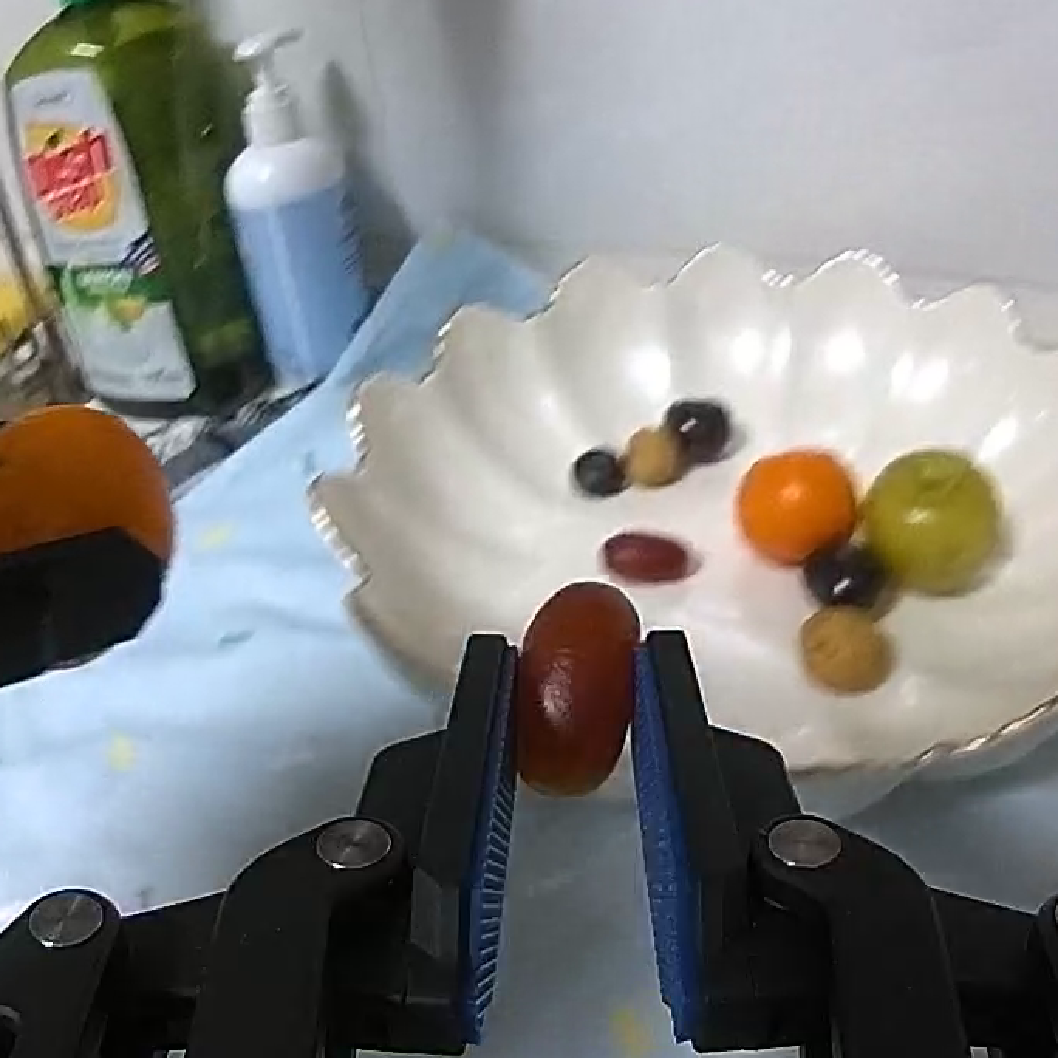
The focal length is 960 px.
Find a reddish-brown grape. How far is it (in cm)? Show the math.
Position in the image: (577, 689)
Opposite edges: (568, 795), (584, 583)
Size in the image = sqrt((584 - 568)^2 + (795 - 583)^2) = 213 px
Physical size: about 2.8 cm
Distance = focal length * physical size / size in the image = 960 * 2.8 / 213 = 12.6 cm
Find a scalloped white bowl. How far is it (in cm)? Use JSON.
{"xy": [1057, 407], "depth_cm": 32.5}
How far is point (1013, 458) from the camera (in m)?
0.335
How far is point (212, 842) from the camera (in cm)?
25.4
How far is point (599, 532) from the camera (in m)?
0.363
